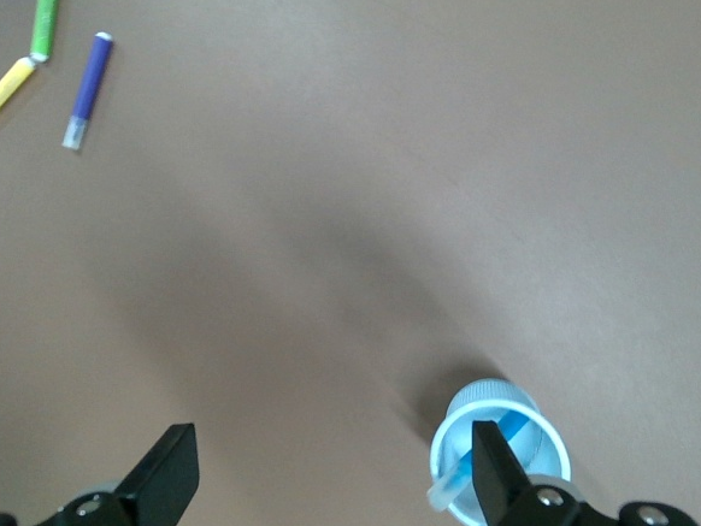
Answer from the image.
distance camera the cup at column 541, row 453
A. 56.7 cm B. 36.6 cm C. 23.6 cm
B.
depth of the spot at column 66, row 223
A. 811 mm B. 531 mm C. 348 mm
B.
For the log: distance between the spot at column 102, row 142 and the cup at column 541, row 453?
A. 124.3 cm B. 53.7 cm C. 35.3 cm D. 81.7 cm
B.
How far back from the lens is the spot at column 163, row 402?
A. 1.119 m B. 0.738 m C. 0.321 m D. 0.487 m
D.
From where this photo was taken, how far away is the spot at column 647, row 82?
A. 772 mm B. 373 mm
B.
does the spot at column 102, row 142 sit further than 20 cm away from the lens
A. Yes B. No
A.
